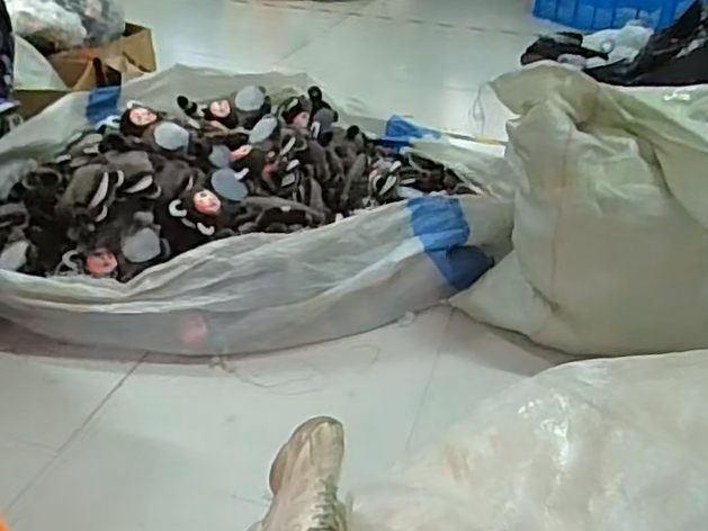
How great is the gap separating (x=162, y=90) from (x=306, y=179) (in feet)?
1.94

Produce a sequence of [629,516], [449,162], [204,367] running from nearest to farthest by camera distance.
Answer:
[629,516] → [204,367] → [449,162]

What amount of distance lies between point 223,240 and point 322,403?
397mm

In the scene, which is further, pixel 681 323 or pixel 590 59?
pixel 590 59

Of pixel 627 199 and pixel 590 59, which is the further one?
pixel 590 59

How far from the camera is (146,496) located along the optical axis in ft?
4.01

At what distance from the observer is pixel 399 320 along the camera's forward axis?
1645mm

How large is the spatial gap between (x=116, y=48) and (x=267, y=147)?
973 mm

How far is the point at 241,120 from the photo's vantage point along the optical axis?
77.56 inches

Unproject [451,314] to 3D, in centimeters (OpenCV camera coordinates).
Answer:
(23.2, 11.6, 167.8)

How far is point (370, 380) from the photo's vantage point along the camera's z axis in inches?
56.89

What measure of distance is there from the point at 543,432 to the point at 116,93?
65.59 inches

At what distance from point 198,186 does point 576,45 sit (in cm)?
107.7

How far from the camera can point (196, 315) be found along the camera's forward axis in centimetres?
149.7

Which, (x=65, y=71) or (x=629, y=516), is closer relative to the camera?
(x=629, y=516)

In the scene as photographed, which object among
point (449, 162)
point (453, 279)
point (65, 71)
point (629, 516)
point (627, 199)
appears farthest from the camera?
point (65, 71)

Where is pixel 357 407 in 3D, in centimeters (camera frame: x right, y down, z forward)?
(0.7, 27.7, 138.8)

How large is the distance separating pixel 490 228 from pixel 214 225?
0.66 meters

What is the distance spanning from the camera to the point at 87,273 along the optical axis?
4.947 feet

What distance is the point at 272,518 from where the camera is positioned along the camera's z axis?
0.98 metres

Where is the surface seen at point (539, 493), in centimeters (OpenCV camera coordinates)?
(25.1, 30.8, 95.3)

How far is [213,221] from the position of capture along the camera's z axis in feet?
5.55

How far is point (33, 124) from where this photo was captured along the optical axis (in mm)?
1935
